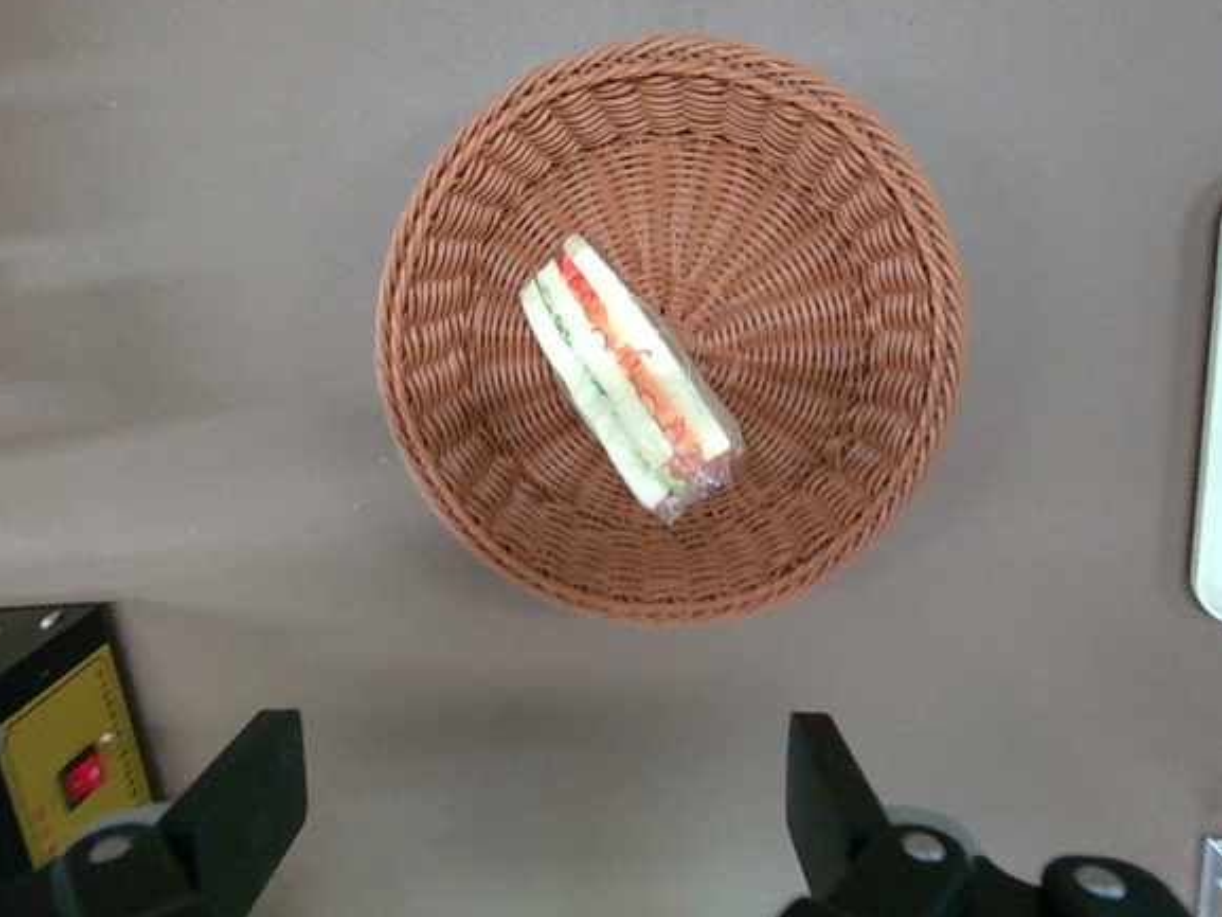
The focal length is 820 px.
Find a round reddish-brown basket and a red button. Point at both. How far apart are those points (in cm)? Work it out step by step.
Round reddish-brown basket: pixel (462, 217), depth ~ 41.2 cm
Red button: pixel (85, 778), depth ~ 48.6 cm
Offset in the image plane ~ 39.3 cm
Depth offset = 48.6 - 41.2 = 7.4 cm
Distance = sqrt(offset in the image plane**2 + depth offset**2) = sqrt(39.3**2 + 7.4**2) = 40.0 cm
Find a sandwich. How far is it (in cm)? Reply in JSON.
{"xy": [630, 378], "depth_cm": 36.7}
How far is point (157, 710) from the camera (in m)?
0.544
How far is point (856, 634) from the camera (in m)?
0.508
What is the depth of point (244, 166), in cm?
44.5
